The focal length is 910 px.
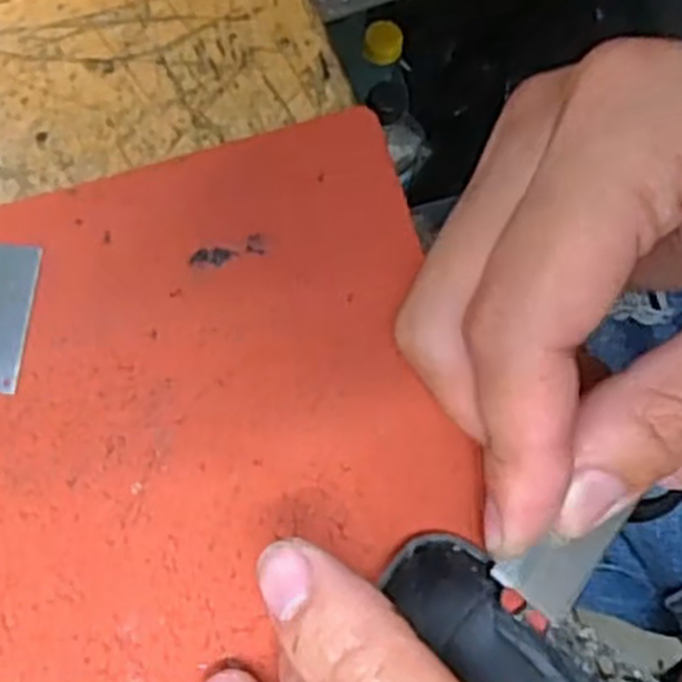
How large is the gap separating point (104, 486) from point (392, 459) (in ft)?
0.210

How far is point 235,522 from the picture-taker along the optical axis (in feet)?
0.635

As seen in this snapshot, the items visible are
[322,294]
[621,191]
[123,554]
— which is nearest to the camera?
[621,191]

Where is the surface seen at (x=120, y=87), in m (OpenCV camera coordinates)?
(-0.059, -0.067, 0.242)

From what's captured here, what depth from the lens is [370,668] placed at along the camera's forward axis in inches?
5.17

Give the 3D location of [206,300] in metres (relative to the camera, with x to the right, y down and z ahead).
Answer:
(-0.032, -0.010, 0.213)

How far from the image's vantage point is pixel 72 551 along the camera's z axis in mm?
192

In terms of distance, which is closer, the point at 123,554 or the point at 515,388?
the point at 515,388

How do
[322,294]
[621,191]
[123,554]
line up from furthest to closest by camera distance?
[322,294]
[123,554]
[621,191]

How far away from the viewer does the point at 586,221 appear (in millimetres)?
159

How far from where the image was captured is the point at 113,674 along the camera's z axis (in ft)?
0.598

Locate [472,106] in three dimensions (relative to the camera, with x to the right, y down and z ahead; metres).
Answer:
(0.118, -0.212, 0.849)

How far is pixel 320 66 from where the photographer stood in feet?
0.795

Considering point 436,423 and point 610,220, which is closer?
point 610,220

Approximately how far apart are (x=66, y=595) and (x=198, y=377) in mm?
56

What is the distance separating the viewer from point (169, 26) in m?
0.248

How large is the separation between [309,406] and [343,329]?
0.020 m

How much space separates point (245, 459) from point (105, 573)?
0.039m

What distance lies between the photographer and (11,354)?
20.9 centimetres

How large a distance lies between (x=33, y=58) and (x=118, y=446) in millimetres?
116

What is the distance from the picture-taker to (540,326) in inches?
6.32

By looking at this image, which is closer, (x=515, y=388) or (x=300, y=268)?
(x=515, y=388)

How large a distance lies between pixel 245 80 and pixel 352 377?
89 millimetres
